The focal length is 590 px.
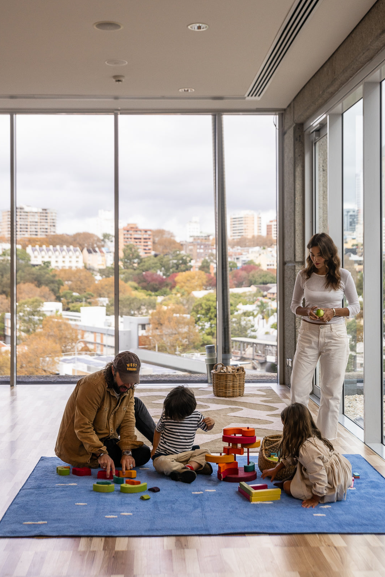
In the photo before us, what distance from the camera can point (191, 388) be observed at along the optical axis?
244 inches

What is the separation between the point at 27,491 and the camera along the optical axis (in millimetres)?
3210

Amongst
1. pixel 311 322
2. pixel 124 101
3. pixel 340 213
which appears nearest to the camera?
pixel 311 322

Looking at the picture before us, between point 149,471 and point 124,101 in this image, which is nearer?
point 149,471

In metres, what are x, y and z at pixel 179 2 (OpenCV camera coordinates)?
(-0.08, -1.75, 3.61)

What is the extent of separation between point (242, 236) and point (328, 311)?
9.74 feet

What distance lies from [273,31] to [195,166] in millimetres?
2560

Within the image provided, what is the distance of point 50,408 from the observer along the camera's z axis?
212 inches

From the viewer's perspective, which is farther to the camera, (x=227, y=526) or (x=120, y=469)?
(x=120, y=469)

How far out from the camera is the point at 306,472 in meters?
3.05

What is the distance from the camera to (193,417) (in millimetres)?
3516

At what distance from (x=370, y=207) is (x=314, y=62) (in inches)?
61.3

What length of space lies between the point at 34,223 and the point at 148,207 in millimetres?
1270

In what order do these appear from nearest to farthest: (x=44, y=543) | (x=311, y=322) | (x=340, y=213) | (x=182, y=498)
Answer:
(x=44, y=543) < (x=182, y=498) < (x=311, y=322) < (x=340, y=213)

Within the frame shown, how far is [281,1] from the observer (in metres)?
3.61

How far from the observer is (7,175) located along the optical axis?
255 inches

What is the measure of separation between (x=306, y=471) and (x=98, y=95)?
4.31 metres

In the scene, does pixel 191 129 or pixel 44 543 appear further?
pixel 191 129

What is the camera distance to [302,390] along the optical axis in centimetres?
397

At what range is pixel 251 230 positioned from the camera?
6.64m

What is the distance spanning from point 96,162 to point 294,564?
198 inches

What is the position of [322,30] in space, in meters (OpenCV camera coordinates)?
(0.91, -1.82, 4.14)

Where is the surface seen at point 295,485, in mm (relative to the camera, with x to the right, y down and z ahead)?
(541, 1038, 3096)
